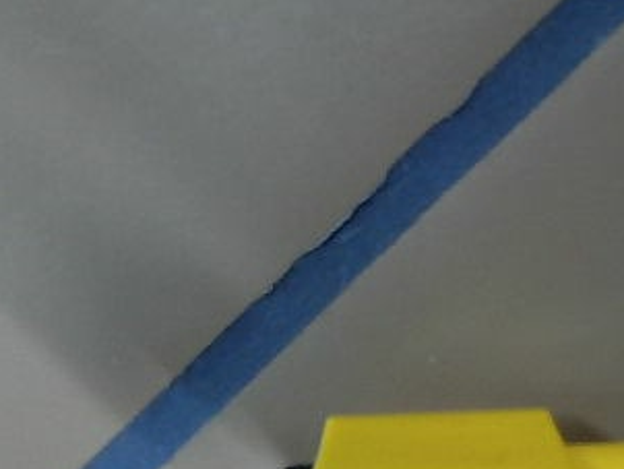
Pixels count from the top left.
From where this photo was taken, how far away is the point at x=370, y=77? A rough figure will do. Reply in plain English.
168 millimetres, roughly.
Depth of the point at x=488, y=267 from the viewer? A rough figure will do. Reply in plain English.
The point at x=488, y=267 sits about 167 millimetres away.
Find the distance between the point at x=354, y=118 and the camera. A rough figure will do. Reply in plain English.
The depth is 170 millimetres.
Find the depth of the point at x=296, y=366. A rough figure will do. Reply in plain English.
179 millimetres from the camera.
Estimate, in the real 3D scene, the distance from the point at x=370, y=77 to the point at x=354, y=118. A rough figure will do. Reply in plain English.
Looks like 8 millimetres.
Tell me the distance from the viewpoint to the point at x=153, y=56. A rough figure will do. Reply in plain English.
The depth is 177 millimetres.
